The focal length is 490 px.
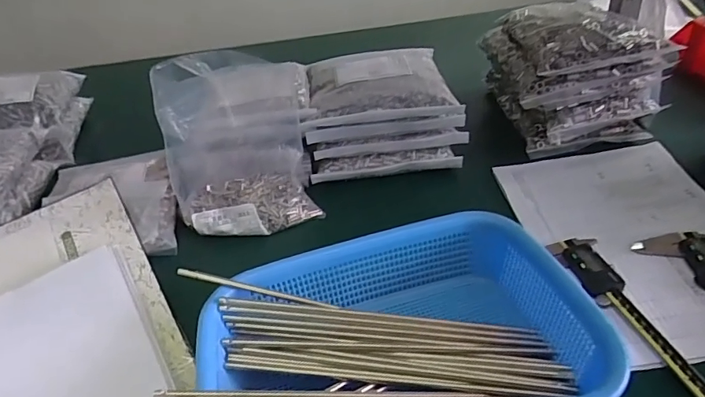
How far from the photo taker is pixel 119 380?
15.96 inches

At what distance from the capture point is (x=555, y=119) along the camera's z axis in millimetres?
591

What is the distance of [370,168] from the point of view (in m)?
0.624

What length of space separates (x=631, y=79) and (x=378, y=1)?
1.627m

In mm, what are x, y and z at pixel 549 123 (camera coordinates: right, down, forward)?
(241, -92, 595)

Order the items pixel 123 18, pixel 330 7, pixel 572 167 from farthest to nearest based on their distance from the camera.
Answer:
pixel 330 7 > pixel 123 18 > pixel 572 167

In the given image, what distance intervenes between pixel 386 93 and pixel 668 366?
384 mm

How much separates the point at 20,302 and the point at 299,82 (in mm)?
394

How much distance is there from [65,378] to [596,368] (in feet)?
1.391

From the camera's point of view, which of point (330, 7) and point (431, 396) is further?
point (330, 7)

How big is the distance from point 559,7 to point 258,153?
0.438 metres

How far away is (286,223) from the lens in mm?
572

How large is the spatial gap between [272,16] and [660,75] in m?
1.800

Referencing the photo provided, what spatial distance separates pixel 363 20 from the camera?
2.084 meters

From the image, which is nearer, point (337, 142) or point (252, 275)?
point (252, 275)

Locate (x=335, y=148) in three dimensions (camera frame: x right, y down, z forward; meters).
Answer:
(-0.021, -0.063, 0.609)

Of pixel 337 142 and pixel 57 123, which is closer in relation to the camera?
pixel 337 142

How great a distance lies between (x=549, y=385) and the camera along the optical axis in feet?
1.211

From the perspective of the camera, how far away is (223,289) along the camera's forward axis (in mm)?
415

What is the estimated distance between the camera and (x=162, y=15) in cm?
189.7

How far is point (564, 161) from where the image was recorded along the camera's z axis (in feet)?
2.024

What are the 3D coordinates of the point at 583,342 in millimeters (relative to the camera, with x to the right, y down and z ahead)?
(171, 106, 360)

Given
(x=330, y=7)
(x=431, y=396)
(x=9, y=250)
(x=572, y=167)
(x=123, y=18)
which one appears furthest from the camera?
(x=330, y=7)
